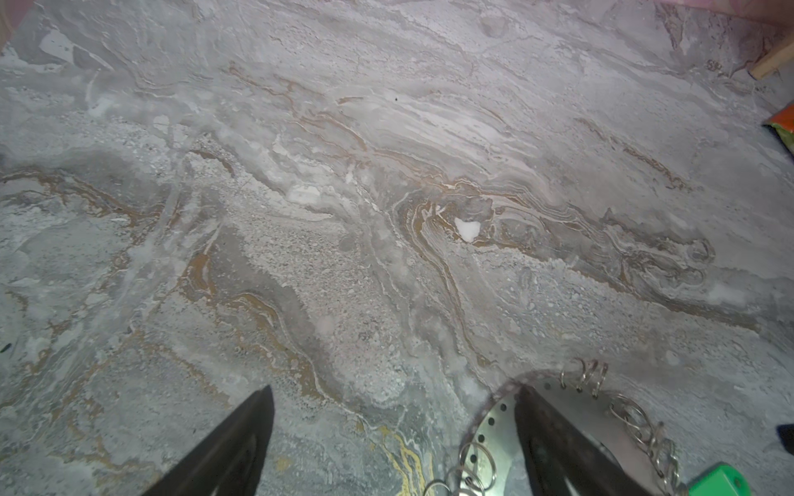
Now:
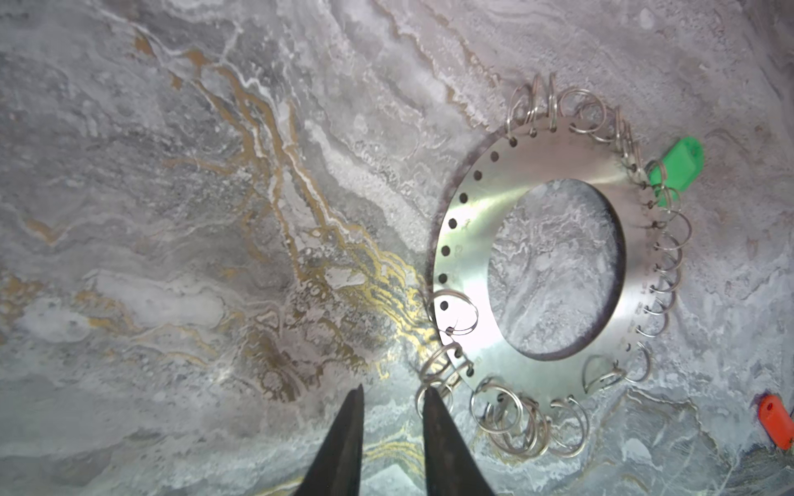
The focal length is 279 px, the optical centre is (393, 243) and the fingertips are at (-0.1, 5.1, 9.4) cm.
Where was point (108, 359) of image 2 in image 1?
out of view
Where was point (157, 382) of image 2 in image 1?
out of view
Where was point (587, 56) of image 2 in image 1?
[629, 393]
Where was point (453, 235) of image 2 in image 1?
out of view
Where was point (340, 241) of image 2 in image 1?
out of view
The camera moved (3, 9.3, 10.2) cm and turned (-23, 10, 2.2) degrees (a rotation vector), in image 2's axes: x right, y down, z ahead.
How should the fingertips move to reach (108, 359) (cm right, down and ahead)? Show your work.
In image 1: out of view, so can't triangulate
Estimated depth ≈ 9.3 cm
Right of the camera ≈ -9.6 cm
Down from the camera ≈ 3.7 cm
Offset = (right, down, depth) - fingertips = (-9.6, 3.7, 9.3) - (-0.1, 5.1, 9.4) = (-9.5, -1.4, -0.1) cm
Between the fingers? no
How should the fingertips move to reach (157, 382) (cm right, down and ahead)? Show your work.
In image 1: out of view, so can't triangulate
Estimated depth ≈ 9.8 cm
Right of the camera ≈ -8.3 cm
Down from the camera ≈ 4.6 cm
Offset = (right, down, depth) - fingertips = (-8.3, 4.6, 9.8) - (-0.1, 5.1, 9.4) = (-8.2, -0.5, 0.4) cm
Between the fingers? no
